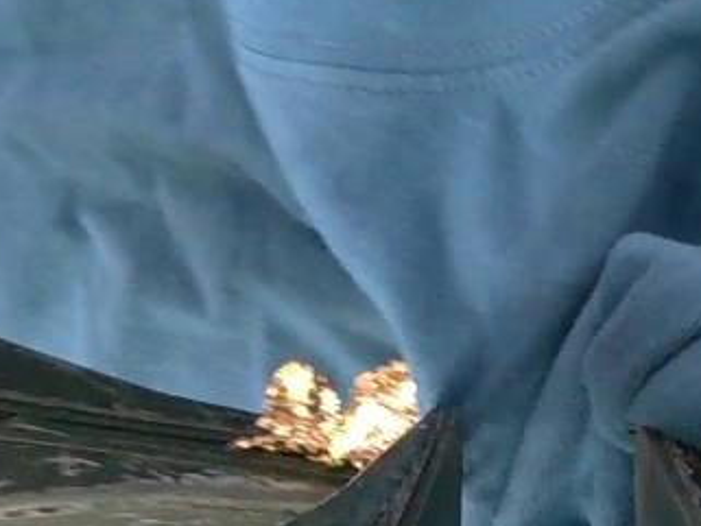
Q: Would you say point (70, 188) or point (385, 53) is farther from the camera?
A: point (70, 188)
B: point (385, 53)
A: A: point (70, 188)
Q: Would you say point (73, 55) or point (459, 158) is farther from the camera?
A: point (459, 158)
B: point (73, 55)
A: B: point (73, 55)
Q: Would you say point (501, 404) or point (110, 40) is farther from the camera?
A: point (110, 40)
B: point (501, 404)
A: A: point (110, 40)
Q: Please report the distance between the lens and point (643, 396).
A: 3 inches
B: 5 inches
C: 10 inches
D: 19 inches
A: B: 5 inches
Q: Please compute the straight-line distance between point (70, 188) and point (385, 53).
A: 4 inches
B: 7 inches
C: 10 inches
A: A: 4 inches
